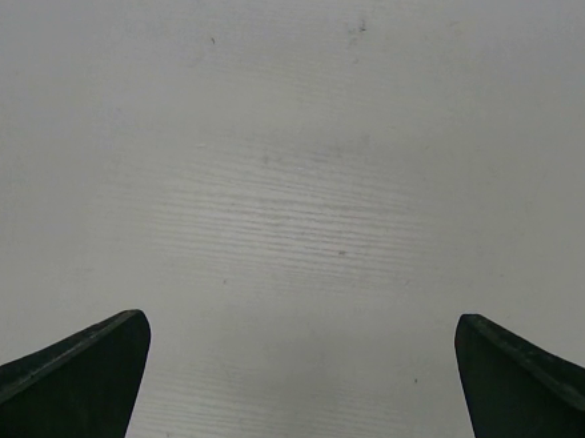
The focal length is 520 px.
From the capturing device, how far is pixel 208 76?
0.337 meters

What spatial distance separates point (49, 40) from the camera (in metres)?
0.343

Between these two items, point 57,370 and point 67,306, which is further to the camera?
point 67,306

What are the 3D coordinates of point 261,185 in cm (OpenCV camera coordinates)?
(-1.9, -2.0, 32.8)

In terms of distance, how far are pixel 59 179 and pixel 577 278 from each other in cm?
33.0

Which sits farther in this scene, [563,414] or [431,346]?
[431,346]

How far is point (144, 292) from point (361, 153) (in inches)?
6.26

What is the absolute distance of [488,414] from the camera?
117 millimetres

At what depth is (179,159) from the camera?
33.1cm

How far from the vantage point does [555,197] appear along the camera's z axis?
1.048ft

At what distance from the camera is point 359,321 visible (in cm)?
31.6

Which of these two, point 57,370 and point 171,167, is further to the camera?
point 171,167

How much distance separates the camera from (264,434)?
0.310 meters

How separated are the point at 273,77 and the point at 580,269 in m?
0.228

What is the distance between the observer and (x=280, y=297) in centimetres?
31.9

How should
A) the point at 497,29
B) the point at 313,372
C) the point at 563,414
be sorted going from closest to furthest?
the point at 563,414
the point at 313,372
the point at 497,29

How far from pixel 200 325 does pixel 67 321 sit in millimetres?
82

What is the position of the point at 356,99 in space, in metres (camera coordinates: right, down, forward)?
(0.040, -0.075, 0.332)

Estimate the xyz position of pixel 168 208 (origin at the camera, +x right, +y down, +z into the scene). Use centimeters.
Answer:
(-7.6, -0.6, 32.7)

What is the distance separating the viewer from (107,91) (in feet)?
1.107

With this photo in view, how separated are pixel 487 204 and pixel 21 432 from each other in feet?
0.952

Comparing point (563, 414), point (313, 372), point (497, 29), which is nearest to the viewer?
point (563, 414)
